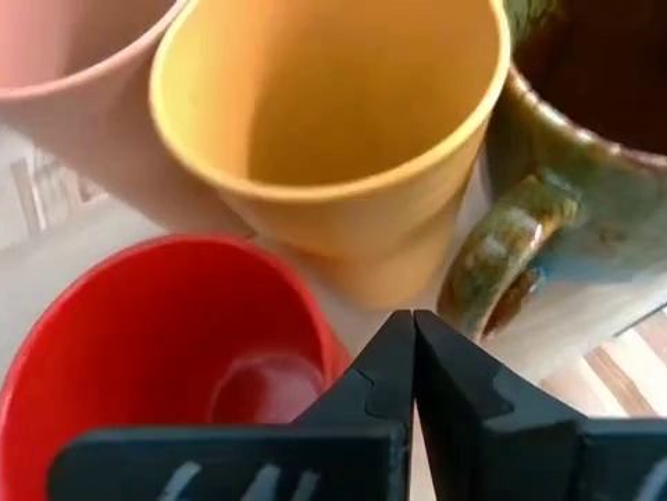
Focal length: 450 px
What's the camera depth reading for the orange cup at (325,125)?
roughly 6.3 in
Tell me how far it is between pixel (288,118) and the orange cup at (325,125).
roughly 0.5 in
Which of the two, pixel (186,116) or pixel (286,86), is further from the camera?
pixel (286,86)
Which object lies further away from the lens, pixel (227,185) or pixel (56,270)?
pixel (56,270)
What's the camera's distance to pixel (495,217)?
roughly 4.2 in
Let me know the depth of pixel (288,118).
roughly 6.1 in
In the actual world, pixel (227,185) is how far from pixel (56,270)?
roughly 7.8 in
